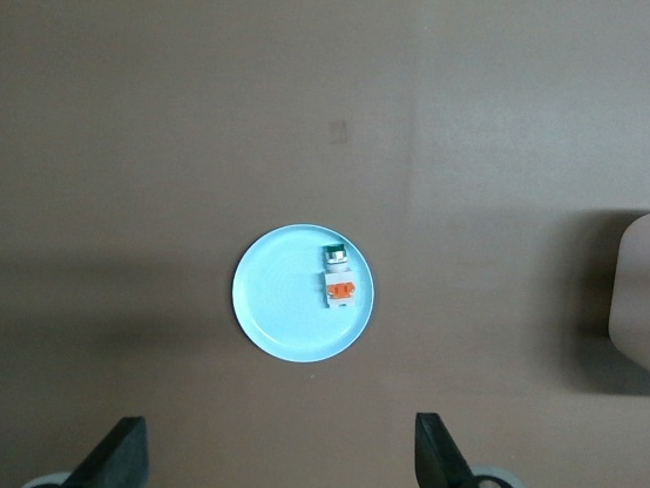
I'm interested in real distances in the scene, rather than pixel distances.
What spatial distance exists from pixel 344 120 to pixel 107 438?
0.512 metres

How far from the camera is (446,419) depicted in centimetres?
63.7

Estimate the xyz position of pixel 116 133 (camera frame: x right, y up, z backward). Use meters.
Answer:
(-0.269, 0.143, -0.580)

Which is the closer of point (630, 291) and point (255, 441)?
point (630, 291)

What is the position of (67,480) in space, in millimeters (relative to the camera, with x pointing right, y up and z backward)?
(-65, -60, -111)

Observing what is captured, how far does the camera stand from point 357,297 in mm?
607

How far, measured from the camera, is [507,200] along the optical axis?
0.604 meters

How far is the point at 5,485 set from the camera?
0.634m

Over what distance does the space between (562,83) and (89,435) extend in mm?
798

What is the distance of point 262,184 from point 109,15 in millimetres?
282

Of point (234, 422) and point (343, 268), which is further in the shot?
point (234, 422)

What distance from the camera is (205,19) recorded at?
1.859 ft

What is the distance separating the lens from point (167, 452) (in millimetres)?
634

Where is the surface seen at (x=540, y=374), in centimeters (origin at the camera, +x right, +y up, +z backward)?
(29.9, -18.2, -63.2)

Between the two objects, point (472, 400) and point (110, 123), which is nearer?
point (110, 123)

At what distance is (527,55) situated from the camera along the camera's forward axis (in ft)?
1.912

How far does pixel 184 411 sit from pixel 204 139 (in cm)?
37.5

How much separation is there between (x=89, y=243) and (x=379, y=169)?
39.6 cm

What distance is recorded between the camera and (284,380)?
62.5cm

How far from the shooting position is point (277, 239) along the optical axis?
0.598 m

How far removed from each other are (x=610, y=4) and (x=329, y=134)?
1.260 ft
